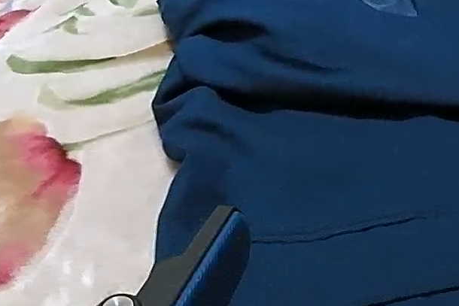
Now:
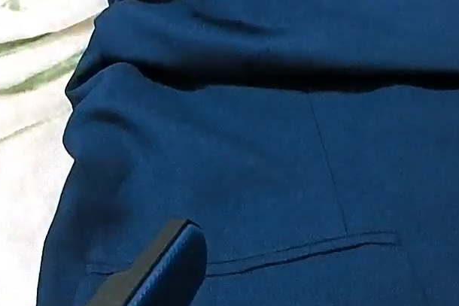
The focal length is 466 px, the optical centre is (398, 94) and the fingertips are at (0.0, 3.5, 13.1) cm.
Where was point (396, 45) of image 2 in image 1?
[422, 85]
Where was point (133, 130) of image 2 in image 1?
[229, 137]
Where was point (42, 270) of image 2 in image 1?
[158, 237]
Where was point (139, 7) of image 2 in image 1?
[214, 43]
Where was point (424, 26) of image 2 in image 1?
[443, 73]
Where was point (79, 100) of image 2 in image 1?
[171, 112]
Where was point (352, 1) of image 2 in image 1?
[386, 49]
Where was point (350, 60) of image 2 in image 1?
[390, 95]
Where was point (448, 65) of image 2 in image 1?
out of view
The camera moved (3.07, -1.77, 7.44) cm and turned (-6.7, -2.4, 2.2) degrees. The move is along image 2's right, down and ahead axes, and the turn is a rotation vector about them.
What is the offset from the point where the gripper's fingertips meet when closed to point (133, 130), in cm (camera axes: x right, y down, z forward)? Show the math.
Match in image 1: (229, 137)
Lens distortion: too large to triangulate
Estimated depth ≈ 18.2 cm
Right of the camera ≈ -11.8 cm
Down from the camera ≈ 1.6 cm
From the fingertips = (right, down, depth) − fingertips = (-11.8, 1.6, 18.2) − (0.0, 3.5, 13.1) = (-11.8, -1.9, 5.1) cm
Between the fingers? no
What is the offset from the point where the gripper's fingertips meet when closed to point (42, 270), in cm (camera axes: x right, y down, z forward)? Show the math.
Match in image 1: (158, 237)
Lens distortion: too large to triangulate
Estimated depth ≈ 12.5 cm
Right of the camera ≈ -13.2 cm
Down from the camera ≈ 6.5 cm
From the fingertips = (right, down, depth) − fingertips = (-13.2, 6.5, 12.5) − (0.0, 3.5, 13.1) = (-13.2, 3.0, -0.6) cm
Between the fingers? no
